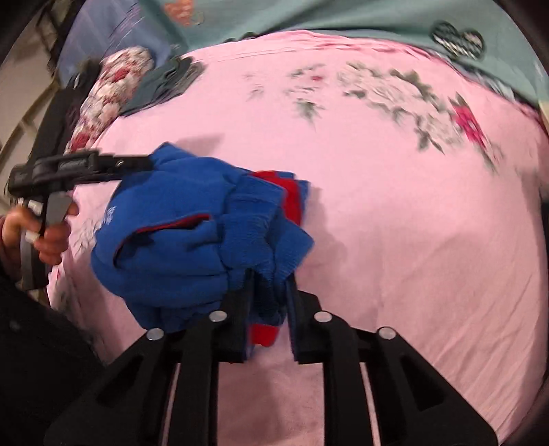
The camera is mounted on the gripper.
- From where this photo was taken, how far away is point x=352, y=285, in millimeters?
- around 152 mm
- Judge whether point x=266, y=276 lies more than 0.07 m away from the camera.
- yes
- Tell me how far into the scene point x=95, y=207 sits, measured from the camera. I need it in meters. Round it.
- around 0.32 m
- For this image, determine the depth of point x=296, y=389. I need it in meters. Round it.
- around 0.12 m
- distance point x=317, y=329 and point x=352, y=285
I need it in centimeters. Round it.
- around 10 cm
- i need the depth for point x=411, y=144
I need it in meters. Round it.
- around 0.20 m
